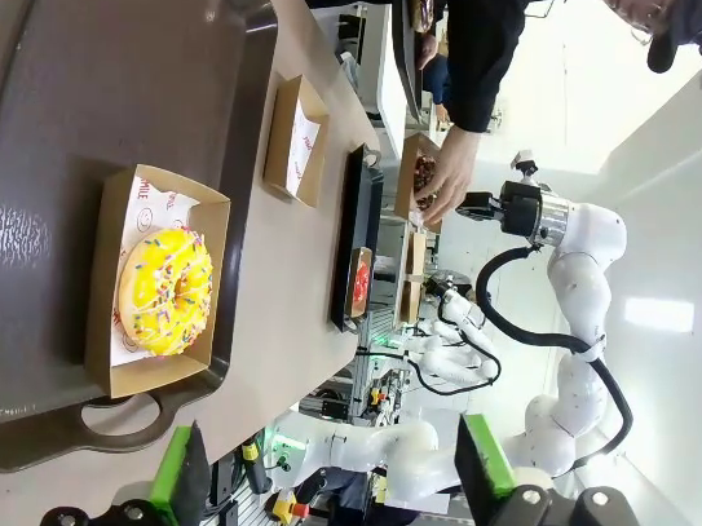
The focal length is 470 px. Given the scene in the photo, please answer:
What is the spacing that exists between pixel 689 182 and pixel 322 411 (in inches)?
102.82

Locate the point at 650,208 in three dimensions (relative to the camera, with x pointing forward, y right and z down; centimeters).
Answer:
(281.0, 210.8, -39.5)

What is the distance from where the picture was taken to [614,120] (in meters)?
3.748

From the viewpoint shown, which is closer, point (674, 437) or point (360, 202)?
point (360, 202)

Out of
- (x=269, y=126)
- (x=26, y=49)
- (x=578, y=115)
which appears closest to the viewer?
(x=26, y=49)

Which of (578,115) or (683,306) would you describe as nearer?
(683,306)

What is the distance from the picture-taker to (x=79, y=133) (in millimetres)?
245

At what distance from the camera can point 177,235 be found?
12.24 inches

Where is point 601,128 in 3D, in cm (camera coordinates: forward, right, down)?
(388.8, 238.2, -129.0)

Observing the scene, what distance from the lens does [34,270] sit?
0.735 ft

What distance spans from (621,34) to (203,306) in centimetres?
440.9

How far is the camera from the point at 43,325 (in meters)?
0.233

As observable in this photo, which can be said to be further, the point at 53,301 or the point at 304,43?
the point at 304,43

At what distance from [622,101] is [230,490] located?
438.6 cm

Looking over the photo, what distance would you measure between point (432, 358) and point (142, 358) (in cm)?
255.4

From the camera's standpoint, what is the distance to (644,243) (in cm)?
288.0

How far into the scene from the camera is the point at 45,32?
0.656 feet

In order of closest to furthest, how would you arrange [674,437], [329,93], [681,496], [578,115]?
1. [329,93]
2. [681,496]
3. [674,437]
4. [578,115]

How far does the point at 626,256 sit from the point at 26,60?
3738 millimetres

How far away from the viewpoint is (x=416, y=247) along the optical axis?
102.81 inches

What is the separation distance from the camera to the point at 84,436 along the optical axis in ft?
0.807

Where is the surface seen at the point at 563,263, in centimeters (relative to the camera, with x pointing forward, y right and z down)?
(76.9, 37.4, -0.2)

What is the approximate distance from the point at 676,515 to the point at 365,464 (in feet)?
6.729
